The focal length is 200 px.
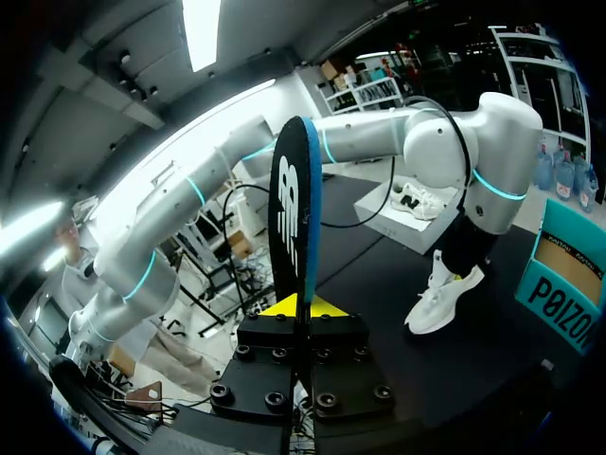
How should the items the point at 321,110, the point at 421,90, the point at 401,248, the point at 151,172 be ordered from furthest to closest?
the point at 321,110 > the point at 151,172 > the point at 421,90 > the point at 401,248

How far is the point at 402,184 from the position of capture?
0.822m

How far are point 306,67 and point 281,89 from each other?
97.6 cm

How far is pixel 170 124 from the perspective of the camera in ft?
11.449

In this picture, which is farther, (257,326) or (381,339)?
(381,339)

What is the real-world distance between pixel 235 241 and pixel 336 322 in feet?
9.625

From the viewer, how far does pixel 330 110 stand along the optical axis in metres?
4.646

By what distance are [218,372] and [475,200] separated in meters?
2.001

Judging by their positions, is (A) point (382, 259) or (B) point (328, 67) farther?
(B) point (328, 67)

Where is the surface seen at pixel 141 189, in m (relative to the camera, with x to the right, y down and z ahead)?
(-3.869, -0.817, 3.533)

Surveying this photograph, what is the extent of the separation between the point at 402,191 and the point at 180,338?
2.840 meters

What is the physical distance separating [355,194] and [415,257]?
62.5 centimetres

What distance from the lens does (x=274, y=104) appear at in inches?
165.61

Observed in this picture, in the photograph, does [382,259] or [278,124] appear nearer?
[382,259]

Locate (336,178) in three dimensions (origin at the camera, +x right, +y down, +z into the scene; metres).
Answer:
(0.240, -0.343, 1.495)

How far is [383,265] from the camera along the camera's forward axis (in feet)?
2.121

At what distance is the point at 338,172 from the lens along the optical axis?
3925mm

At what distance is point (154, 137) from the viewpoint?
11.206ft

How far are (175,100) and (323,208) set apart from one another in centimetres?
466.6

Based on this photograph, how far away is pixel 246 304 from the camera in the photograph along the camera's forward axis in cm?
190.0

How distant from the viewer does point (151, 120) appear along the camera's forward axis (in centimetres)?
275.1

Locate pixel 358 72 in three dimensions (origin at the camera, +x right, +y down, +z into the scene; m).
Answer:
(1.182, -3.352, 3.414)

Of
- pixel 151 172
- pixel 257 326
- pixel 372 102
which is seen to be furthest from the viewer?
pixel 151 172
